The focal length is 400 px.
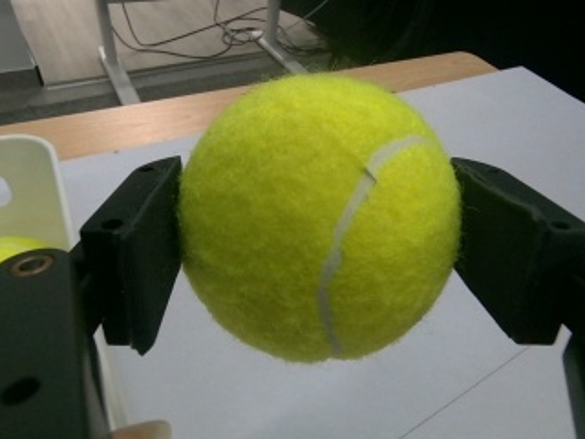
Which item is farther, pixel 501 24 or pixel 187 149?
pixel 501 24

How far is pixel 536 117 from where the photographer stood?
508 mm

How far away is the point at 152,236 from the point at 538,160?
18.76 inches

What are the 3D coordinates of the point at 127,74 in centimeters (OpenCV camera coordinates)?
(-72.7, -63.9, 172.8)

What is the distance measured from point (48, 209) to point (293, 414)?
185 mm

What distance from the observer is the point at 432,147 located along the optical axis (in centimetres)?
7.4

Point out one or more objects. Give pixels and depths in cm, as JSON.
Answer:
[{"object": "yellow tennis ball", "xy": [320, 214], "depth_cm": 6.3}]

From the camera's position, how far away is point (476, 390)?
24.5cm

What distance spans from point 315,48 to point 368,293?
2.308 meters

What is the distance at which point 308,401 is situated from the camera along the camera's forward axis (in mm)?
226

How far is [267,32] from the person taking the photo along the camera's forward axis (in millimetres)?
2032

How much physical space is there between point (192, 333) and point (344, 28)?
6.443 feet

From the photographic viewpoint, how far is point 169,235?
0.087 metres

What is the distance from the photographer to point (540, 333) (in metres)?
0.080

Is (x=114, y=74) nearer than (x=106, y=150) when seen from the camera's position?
No

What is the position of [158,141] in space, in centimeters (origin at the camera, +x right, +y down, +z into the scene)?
(-13.7, -7.9, 40.2)

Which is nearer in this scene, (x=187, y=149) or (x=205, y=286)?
(x=205, y=286)

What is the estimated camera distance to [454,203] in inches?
3.07
